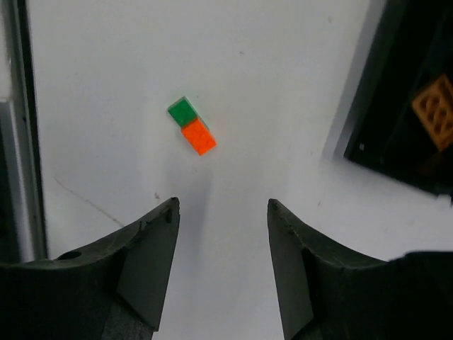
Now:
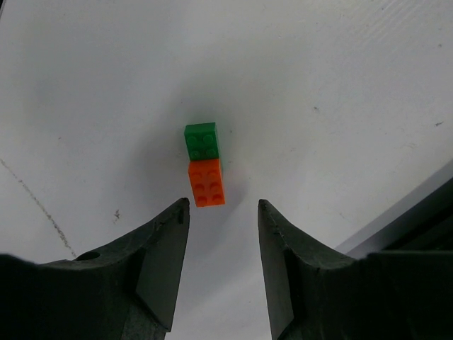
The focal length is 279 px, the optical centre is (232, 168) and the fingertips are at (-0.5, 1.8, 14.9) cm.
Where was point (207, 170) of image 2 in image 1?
[194, 128]
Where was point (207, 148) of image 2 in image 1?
[186, 113]
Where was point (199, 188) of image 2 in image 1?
[194, 141]
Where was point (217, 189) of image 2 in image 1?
[206, 135]
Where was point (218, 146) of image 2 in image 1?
[193, 109]
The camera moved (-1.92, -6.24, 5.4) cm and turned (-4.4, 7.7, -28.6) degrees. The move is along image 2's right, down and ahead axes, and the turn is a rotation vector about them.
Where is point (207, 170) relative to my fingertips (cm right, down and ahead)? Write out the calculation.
Same point in image 1: (194, 128)
Lens distortion: small
With the camera's turn undone = (194, 128) rotated by (4.4, -7.7, 28.6) degrees = (186, 82)
Disparity in y = 82 − 170 = -88 px
Pixels from centre = 82 − 168 = -86 px
Depth = (focal length × move down − pixels from centre × move ahead) / disparity = (279 × (-6.24) − (-86) × 5.4) / (-88) = (-1740.96 − (-464.4)) / (-88) = -1276.56 / (-88) = 14.5 cm
Right of the camera = (x − centre x) × depth / focal length = (207 − 232) × 14.5 / 279 = -1.3 cm
Down from the camera = (y − centre y) × depth / focal length = (170 − 168) × 14.5 / 279 = 0.1 cm
From the fingertips = (right, down, depth) − fingertips = (-1.3, 0.1, 14.5) − (-0.5, 1.8, 14.9) = (-0.8, -1.7, -0.4) cm
Is that point where the fingertips would close? maybe
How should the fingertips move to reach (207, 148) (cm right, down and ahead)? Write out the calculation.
Same point in image 1: (186, 113)
Lens distortion: small
With the camera's turn undone = (186, 113) rotated by (4.4, -7.7, 28.6) degrees = (186, 64)
Disparity in y = 64 − 148 = -84 px
Pixels from centre = 64 − 168 = -104 px
Depth = (focal length × move down − pixels from centre × move ahead) / disparity = (279 × (-6.24) − (-104) × 5.4) / (-84) = (-1740.96 − (-561.6)) / (-84) = -1179.36 / (-84) = 14.0 cm
Right of the camera = (x − centre x) × depth / focal length = (207 − 232) × 14.0 / 279 = -1.3 cm
Down from the camera = (y − centre y) × depth / focal length = (148 − 168) × 14.0 / 279 = -1.0 cm
From the fingertips = (right, down, depth) − fingertips = (-1.3, -1.0, 14.0) − (-0.5, 1.8, 14.9) = (-0.8, -2.8, -0.9) cm
Is that point where the fingertips would close? no
